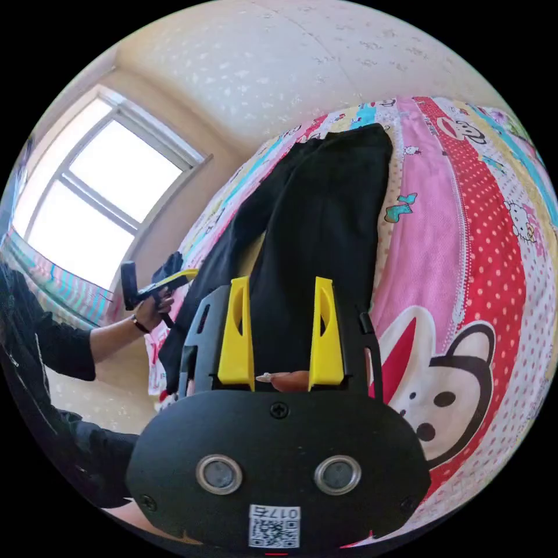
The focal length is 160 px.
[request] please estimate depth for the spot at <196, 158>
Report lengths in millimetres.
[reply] Its depth is about 1291 mm.
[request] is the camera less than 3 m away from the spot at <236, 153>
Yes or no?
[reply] yes
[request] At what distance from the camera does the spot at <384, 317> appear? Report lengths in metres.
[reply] Somewhere near 0.172 m.
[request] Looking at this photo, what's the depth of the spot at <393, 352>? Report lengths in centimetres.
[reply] Maybe 14.7 cm.
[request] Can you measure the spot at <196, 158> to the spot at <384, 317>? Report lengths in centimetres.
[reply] approx 203.8 cm
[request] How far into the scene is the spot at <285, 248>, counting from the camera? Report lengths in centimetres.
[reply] About 28.4 cm from the camera.
